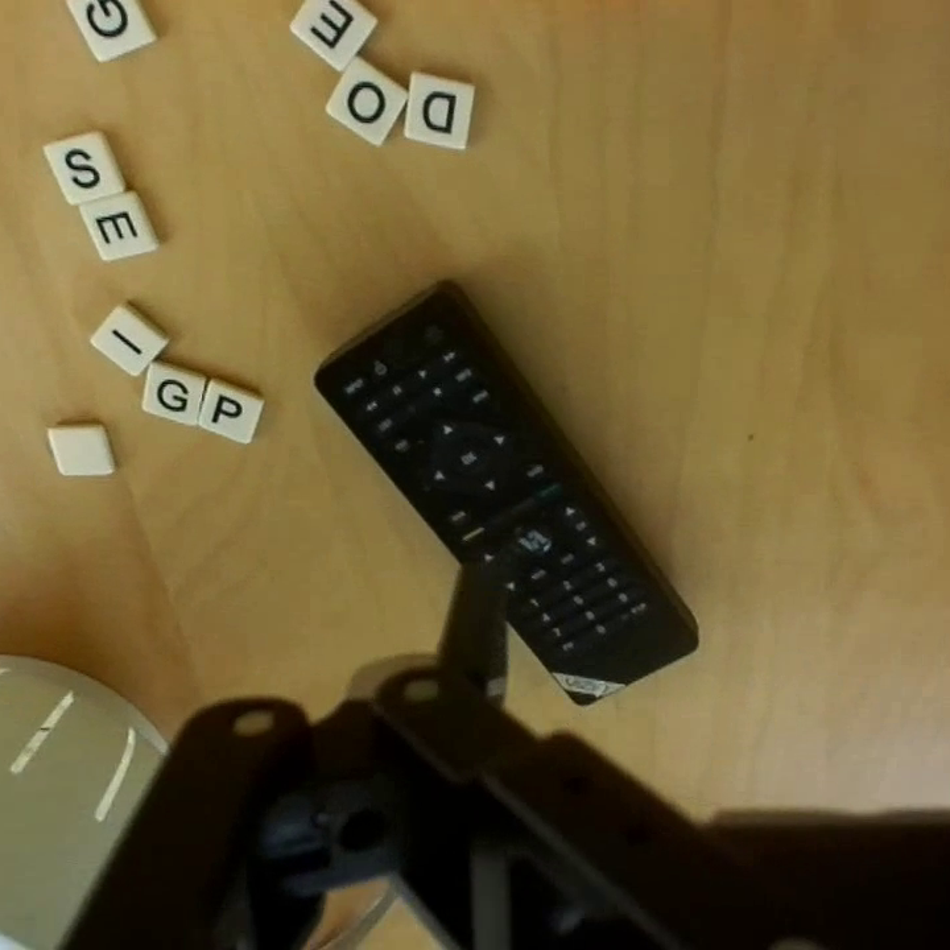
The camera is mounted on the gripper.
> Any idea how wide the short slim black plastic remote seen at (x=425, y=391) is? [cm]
5.5 cm
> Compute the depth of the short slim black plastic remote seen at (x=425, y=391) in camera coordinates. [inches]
12.2 in
